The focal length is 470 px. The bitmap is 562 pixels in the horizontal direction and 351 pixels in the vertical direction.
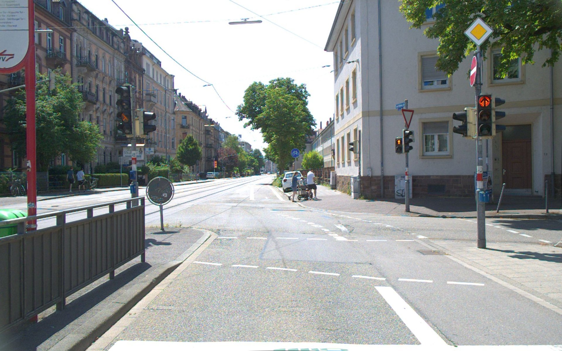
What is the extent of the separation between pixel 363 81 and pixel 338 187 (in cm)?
1005

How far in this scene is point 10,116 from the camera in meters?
34.2

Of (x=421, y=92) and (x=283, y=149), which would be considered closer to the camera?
(x=421, y=92)

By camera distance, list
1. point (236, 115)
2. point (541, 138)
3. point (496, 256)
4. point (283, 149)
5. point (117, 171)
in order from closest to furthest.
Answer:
point (496, 256)
point (541, 138)
point (283, 149)
point (117, 171)
point (236, 115)

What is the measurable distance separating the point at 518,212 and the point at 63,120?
32933 mm

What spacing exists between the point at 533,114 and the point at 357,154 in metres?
8.86

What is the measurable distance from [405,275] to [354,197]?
16.7 meters

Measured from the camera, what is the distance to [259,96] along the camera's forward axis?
63249 mm

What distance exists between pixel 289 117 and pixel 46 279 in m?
49.0

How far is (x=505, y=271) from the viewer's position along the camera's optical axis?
7.47 m

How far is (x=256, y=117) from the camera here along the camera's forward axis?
58.4 meters

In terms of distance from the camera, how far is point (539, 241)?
1036cm

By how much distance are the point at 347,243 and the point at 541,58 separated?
1495cm

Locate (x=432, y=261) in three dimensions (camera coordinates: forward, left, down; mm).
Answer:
(8337, -2595, 1497)

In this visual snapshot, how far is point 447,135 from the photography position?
22119 millimetres

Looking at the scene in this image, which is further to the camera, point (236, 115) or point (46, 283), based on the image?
point (236, 115)

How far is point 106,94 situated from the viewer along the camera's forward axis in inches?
2359

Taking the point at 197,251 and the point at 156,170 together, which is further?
the point at 156,170

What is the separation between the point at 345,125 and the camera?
96.2ft

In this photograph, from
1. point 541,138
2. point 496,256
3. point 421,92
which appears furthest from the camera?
point 421,92

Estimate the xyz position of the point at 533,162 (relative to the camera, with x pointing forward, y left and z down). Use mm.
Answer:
(20904, -10948, -444)

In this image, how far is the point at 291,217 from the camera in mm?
15841

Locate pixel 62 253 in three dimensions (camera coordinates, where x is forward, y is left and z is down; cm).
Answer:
(473, 223, 77)
